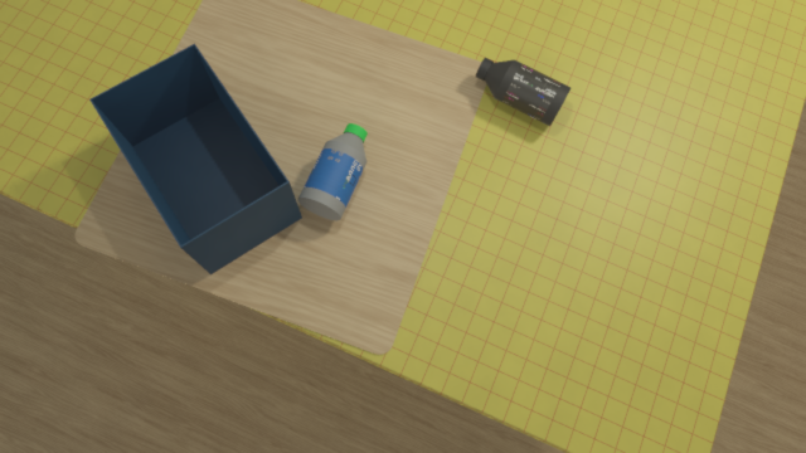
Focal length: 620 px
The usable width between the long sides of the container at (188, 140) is 13.3 cm.
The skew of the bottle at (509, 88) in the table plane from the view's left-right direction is 29°.
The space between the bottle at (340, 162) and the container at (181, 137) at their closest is 0.5 cm.
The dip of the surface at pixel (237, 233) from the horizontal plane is 90°.
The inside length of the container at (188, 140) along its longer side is 21.1 cm.
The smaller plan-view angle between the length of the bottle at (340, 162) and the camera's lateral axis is 68°.
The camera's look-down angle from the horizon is 72°.
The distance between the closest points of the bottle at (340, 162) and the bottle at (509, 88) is 17.5 cm.
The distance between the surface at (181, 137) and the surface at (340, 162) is 23.5 cm.
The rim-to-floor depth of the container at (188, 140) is 12.8 cm.
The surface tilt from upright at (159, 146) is 90°.
